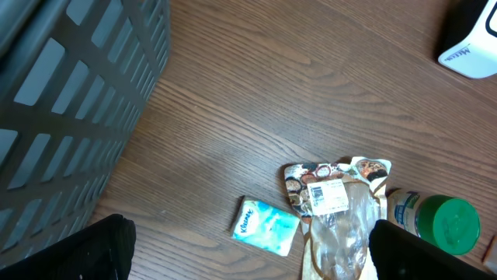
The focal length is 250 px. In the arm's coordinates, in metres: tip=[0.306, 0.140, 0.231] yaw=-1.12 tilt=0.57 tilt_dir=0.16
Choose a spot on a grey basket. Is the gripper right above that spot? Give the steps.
Grey basket: at (85, 47)
Going straight down, the gripper lands at: (215, 181)
Error right in the picture ≈ -0.076 m
Error up in the picture ≈ 0.082 m
Picture right, in the arm's axes = (cos(yaw), sin(yaw)) = (cos(-1.12), sin(-1.12)) = (0.436, -0.900)
Picture up, in the arm's axes = (-sin(yaw), cos(yaw)) = (0.900, 0.436)
Move = error right × picture right + error up × picture up = -0.076 × (0.436, -0.900) + 0.082 × (0.900, 0.436) = (0.041, 0.104) m
Goal = tip + move = (0.306, 0.140) + (0.041, 0.104) = (0.347, 0.244) m
Distance to move = √(0.041² + 0.104²) = 0.112 m
Lined up (within 0.02 m)? 0.112 ≥ 0.02, so no
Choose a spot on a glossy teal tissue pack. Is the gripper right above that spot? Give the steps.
Glossy teal tissue pack: at (265, 225)
Going straight down, the gripper lands at: (215, 181)
Error right in the picture ≈ 0.061 m
Error up in the picture ≈ -0.052 m
Picture right, in the arm's axes = (cos(yaw), sin(yaw)) = (cos(-1.12), sin(-1.12)) = (0.436, -0.900)
Picture up, in the arm's axes = (-sin(yaw), cos(yaw)) = (0.900, 0.436)
Move = error right × picture right + error up × picture up = 0.061 × (0.436, -0.900) + (-0.052) × (0.900, 0.436) = (-0.020, -0.078) m
Goal = tip + move = (0.306, 0.140) + (-0.020, -0.078) = (0.286, 0.062) m
Distance to move = √((-0.020)² + (-0.078)²) = 0.081 m
Lined up (within 0.02 m)? 0.081 ≥ 0.02, so no
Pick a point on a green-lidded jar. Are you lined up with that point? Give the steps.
Green-lidded jar: at (439, 217)
Going straight down, the gripper lands at: (215, 181)
Error right in the picture ≈ 0.253 m
Error up in the picture ≈ -0.036 m
Picture right, in the arm's axes = (cos(yaw), sin(yaw)) = (cos(-1.12), sin(-1.12)) = (0.436, -0.900)
Picture up, in the arm's axes = (-sin(yaw), cos(yaw)) = (0.900, 0.436)
Move = error right × picture right + error up × picture up = 0.253 × (0.436, -0.900) + (-0.036) × (0.900, 0.436) = (0.078, -0.243) m
Goal = tip + move = (0.306, 0.140) + (0.078, -0.243) = (0.384, -0.103) m
Distance to move = √(0.078² + (-0.243)²) = 0.255 m
Lined up (within 0.02 m)? 0.255 ≥ 0.02, so no
